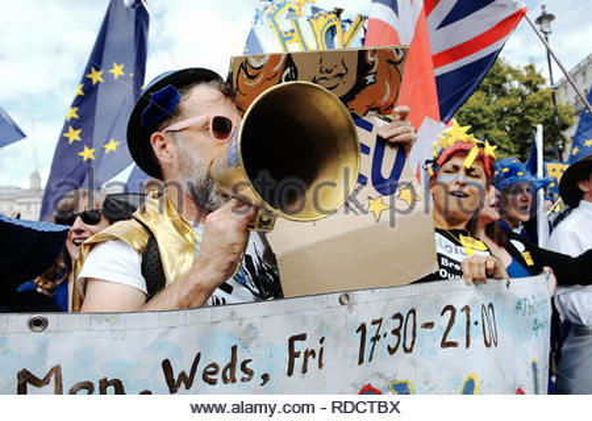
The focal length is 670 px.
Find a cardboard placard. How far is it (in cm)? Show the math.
Position in the image: (362, 230)
Opposite edges: (287, 296), (416, 180)
Size in pixels = sqrt((416 - 287)^2 + (296 - 180)^2) = 173 px
True size: about 44.1 cm
Distance from the camera = focal length * true size / size in pixels = 670 * 44.1 / 173 = 170.8 cm
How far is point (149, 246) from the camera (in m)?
1.562
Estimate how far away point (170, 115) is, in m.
1.719
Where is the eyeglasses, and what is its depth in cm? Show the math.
Position in the image: (215, 126)
Opposite edges: (162, 130), (233, 128)
Size in pixels = sqrt((233 - 162)^2 + (130 - 128)^2) = 71 px
True size: about 17.8 cm
Distance from the camera = focal length * true size / size in pixels = 670 * 17.8 / 71 = 168.0 cm
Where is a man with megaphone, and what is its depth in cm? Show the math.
Position in the image: (187, 208)
Opposite edges: (132, 311), (232, 92)
Size in pixels = sqrt((232 - 132)^2 + (311 - 92)^2) = 241 px
True size: about 58.7 cm
Distance from the camera = focal length * true size / size in pixels = 670 * 58.7 / 241 = 163.2 cm
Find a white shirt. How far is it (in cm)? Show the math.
Position in the image: (229, 292)
Opposite edges: (84, 261), (276, 279)
Size in pixels = sqrt((276 - 84)^2 + (279 - 261)^2) = 193 px
True size: about 46.7 cm
Distance from the camera = focal length * true size / size in pixels = 670 * 46.7 / 193 = 162.1 cm
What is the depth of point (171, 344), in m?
1.354
